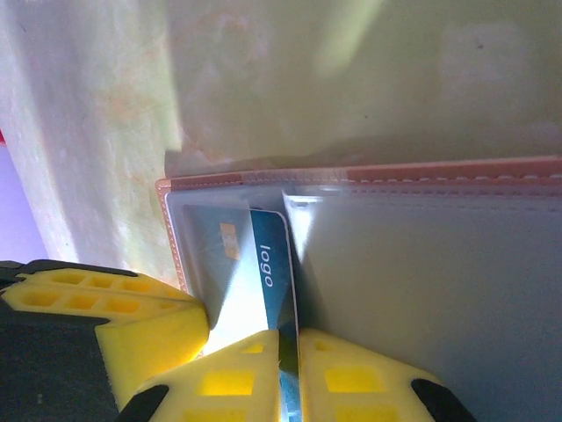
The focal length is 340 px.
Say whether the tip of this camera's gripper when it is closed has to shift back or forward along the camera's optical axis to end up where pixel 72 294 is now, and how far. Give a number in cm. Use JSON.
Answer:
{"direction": "forward", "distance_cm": 2.1}

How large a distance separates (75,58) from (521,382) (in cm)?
22.5

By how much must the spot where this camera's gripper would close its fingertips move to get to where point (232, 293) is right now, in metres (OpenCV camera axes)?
(-0.019, -0.010, 0.020)

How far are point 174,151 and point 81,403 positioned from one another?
0.088 m

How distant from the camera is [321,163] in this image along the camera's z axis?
83 mm

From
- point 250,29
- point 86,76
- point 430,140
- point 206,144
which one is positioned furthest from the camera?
point 86,76

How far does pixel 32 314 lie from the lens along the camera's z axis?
97 millimetres

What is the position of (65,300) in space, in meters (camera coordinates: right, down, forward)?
(-0.071, 0.029, 0.110)

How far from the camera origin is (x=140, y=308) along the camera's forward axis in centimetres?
11.5

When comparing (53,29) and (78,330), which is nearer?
(78,330)

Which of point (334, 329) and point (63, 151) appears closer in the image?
point (334, 329)

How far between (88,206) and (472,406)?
0.264 meters

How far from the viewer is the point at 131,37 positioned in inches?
5.13

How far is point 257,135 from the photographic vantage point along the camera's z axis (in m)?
0.096

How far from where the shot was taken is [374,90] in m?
0.068

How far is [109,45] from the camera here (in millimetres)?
146

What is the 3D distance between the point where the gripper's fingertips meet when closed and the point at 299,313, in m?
0.009

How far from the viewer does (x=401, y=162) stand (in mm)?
68

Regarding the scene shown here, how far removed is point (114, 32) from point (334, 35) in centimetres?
11.1

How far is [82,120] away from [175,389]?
191mm

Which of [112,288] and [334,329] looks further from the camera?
[112,288]

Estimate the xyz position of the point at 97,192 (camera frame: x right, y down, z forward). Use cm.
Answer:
(-12.4, -1.2, 22.6)

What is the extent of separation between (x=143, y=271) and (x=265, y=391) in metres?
0.167

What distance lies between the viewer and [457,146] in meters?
0.060

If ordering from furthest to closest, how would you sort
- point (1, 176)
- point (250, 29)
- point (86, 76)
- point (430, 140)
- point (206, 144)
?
point (1, 176), point (86, 76), point (206, 144), point (250, 29), point (430, 140)

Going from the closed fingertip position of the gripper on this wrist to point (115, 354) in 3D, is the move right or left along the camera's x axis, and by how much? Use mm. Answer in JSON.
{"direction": "left", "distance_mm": 51}

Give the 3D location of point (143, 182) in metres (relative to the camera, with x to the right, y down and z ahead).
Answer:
(-0.068, -0.014, 0.165)
